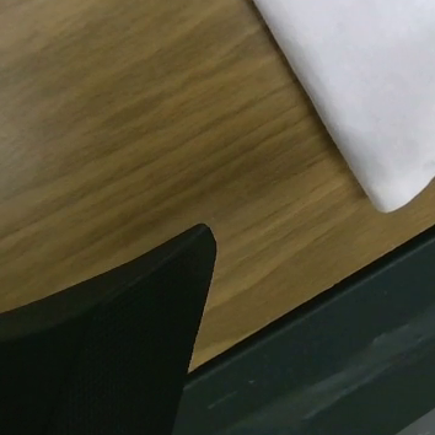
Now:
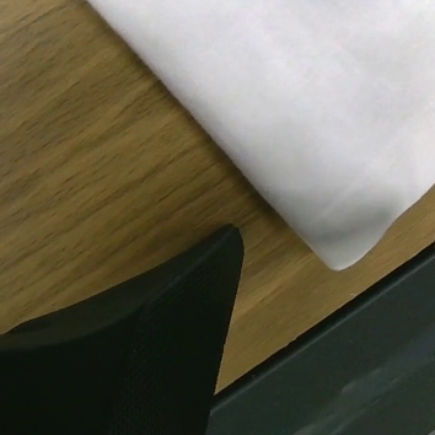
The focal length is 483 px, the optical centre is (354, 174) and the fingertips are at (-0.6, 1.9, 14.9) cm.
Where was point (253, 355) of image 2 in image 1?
[302, 292]
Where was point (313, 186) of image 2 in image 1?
[374, 132]
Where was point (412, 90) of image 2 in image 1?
out of view
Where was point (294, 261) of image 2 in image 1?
[348, 204]
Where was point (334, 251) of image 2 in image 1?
[385, 194]
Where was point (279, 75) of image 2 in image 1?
[358, 32]
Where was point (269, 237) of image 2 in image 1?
[331, 179]
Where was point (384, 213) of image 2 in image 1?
[429, 162]
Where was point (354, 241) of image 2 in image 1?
[402, 187]
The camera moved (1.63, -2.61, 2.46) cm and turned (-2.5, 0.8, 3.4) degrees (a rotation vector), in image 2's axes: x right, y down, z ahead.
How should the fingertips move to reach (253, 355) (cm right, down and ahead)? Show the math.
Match in image 1: (302, 292)
Lens distortion: small
Without the rotation = (302, 292) rotated by (2.5, -0.8, -3.4) degrees = (302, 273)
Parallax in y = 273 − 355 = -82 px
Pixels from centre = 273 − 174 = 99 px
Depth = (focal length × move down − pixels from centre × move ahead) / parallax = (483 × (-2.61) − 99 × 2.46) / (-82) = (-1260.63 − 243.54) / (-82) = -1504.17 / (-82) = 18.3 cm
Right of the camera = (x − centre x) × depth / focal length = (253 − 354) × 18.3 / 483 = -3.8 cm
Down from the camera = (y − centre y) × depth / focal length = (355 − 174) × 18.3 / 483 = 6.9 cm
Offset = (right, down, depth) − fingertips = (-3.8, 6.9, 18.3) − (-0.6, 1.9, 14.9) = (-3.2, 5.0, 3.4) cm
If I closed now, would that point be between the fingertips? no
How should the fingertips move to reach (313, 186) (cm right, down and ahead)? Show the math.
Match in image 1: (374, 132)
Lens distortion: small
Without the rotation = (374, 132) rotated by (2.5, -0.8, -3.4) degrees = (364, 110)
Parallax in y = 110 − 186 = -76 px
Pixels from centre = 110 − 174 = -64 px
Depth = (focal length × move down − pixels from centre × move ahead) / parallax = (483 × (-2.61) − (-64) × 2.46) / (-76) = (-1260.63 − (-157.44)) / (-76) = -1103.19 / (-76) = 14.5 cm
Right of the camera = (x − centre x) × depth / focal length = (313 − 354) × 14.5 / 483 = -1.2 cm
Down from the camera = (y − centre y) × depth / focal length = (186 − 174) × 14.5 / 483 = 0.4 cm
Offset = (right, down, depth) − fingertips = (-1.2, 0.4, 14.5) − (-0.6, 1.9, 14.9) = (-0.6, -1.5, -0.4) cm
If I closed now, would that point be between the fingertips? maybe
